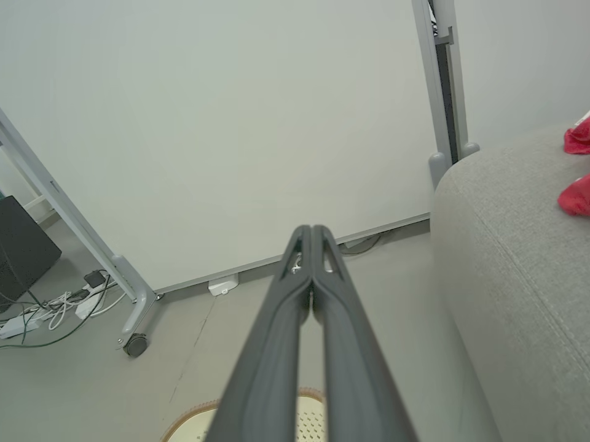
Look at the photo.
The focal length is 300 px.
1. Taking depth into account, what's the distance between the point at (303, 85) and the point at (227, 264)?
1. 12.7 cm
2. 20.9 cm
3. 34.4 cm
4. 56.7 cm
4. 56.7 cm
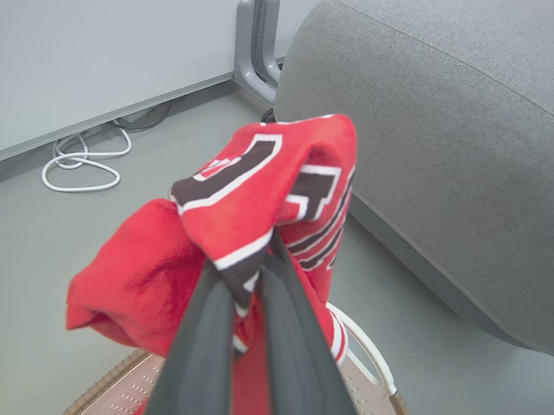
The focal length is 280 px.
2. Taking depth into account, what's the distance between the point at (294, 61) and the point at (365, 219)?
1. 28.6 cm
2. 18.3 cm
1. 28.6 cm
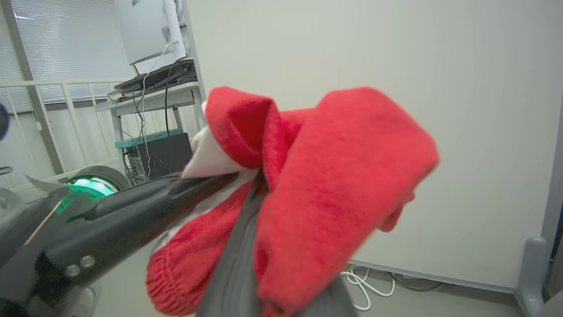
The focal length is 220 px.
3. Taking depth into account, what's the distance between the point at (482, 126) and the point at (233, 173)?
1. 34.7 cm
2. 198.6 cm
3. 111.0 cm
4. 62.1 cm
4. 62.1 cm
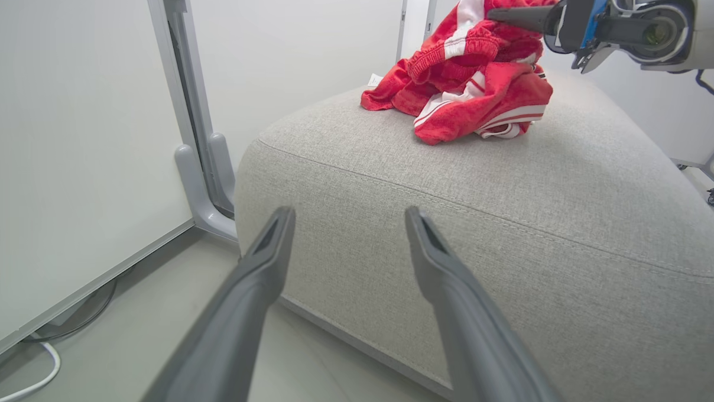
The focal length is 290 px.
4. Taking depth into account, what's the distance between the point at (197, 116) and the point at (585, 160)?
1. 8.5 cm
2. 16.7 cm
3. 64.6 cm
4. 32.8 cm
3. 64.6 cm
